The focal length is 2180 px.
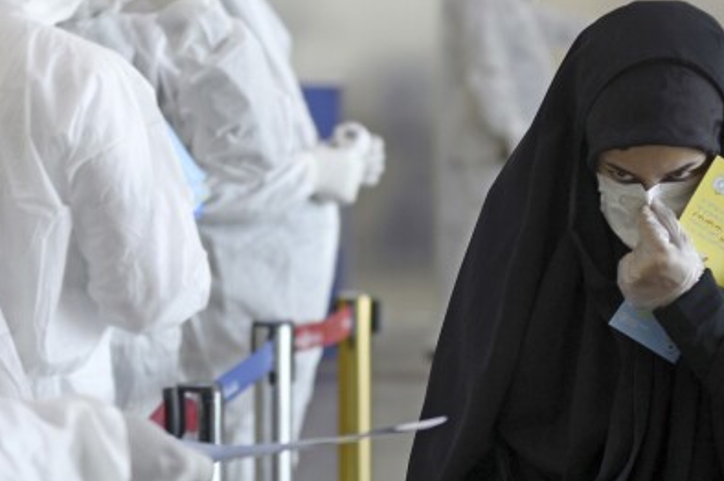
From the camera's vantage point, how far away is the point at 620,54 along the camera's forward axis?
247 cm

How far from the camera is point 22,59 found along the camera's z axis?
3.56 m

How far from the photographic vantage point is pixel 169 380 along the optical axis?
15.3 feet

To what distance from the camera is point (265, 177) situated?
16.2ft

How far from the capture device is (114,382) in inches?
181

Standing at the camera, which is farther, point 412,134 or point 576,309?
point 412,134

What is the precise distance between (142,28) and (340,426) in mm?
999

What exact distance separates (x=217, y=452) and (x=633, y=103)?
0.73 m

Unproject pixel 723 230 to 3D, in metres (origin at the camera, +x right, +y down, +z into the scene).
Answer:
(0.41, -0.01, 2.46)

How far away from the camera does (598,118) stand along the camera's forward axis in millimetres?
2468

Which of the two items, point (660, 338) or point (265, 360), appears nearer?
point (660, 338)

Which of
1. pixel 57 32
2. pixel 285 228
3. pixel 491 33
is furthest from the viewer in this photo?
pixel 491 33

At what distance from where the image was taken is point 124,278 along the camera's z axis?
140 inches

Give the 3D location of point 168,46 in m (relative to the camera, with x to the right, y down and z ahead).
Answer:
(-0.43, -0.43, 4.88)

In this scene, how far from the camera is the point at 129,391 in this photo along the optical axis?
182 inches

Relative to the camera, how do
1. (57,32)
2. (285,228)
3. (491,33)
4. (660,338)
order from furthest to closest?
1. (491,33)
2. (285,228)
3. (57,32)
4. (660,338)

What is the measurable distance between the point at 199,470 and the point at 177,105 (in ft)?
10.2

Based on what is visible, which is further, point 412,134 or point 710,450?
point 412,134

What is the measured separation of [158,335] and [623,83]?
2.29 metres

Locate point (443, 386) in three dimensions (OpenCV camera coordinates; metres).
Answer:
(0.10, 0.17, 2.58)

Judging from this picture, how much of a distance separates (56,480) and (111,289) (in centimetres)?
183

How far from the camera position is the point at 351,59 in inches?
402

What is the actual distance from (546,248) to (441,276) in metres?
7.54
